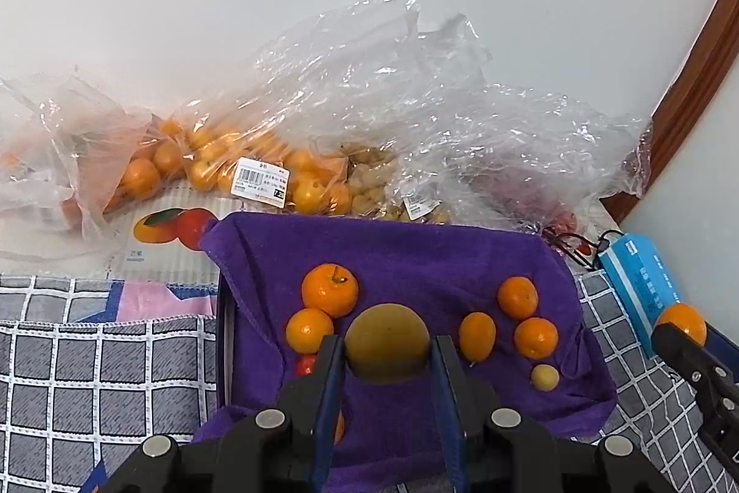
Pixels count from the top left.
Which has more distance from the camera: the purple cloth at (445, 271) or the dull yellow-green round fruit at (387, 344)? purple cloth
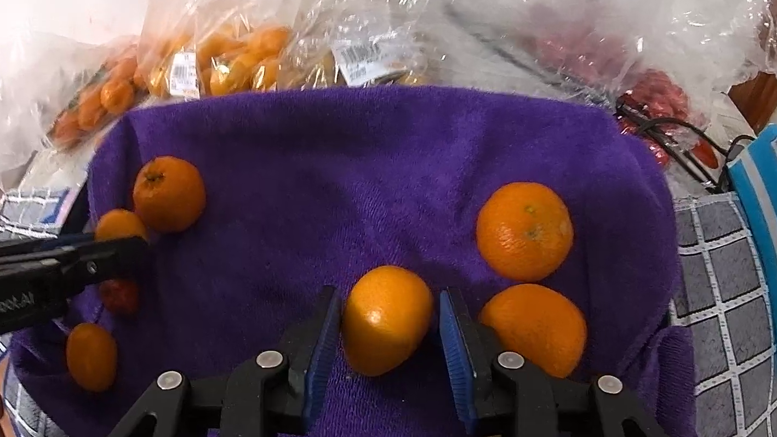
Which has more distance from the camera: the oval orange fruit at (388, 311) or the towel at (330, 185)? towel
